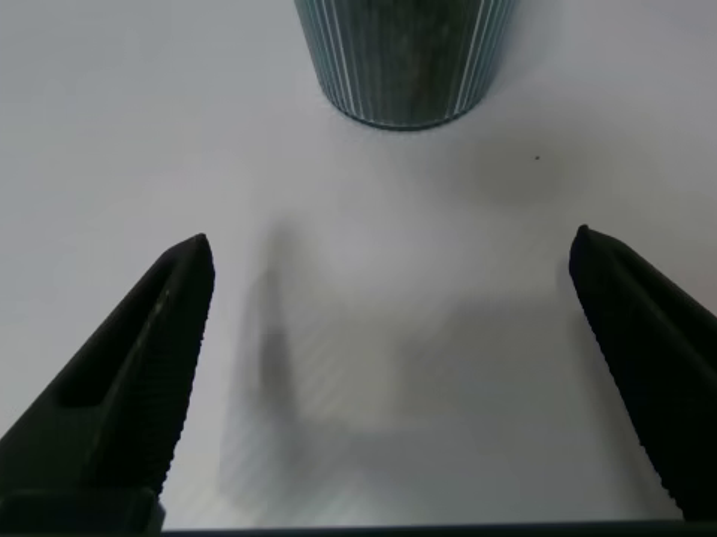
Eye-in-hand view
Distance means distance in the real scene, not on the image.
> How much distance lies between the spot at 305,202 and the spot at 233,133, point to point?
about 0.045 m
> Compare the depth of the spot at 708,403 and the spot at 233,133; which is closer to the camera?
the spot at 708,403
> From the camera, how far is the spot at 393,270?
about 0.166 m
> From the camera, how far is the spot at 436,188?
about 0.177 m
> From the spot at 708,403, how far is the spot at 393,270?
about 0.102 m
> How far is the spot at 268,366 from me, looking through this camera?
about 0.157 m
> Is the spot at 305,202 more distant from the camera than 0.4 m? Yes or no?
no
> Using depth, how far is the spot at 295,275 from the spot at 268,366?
about 0.032 m
